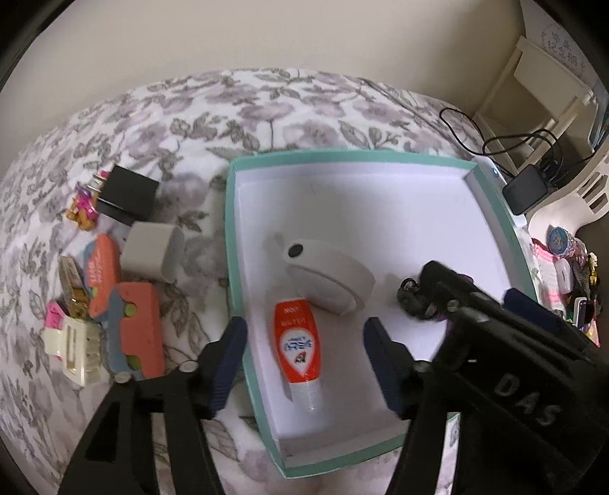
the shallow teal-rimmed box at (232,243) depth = 14.7cm
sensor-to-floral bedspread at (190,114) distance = 23.1cm
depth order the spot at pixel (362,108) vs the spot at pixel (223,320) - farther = the spot at pixel (362,108)
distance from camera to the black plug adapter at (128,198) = 14.4cm
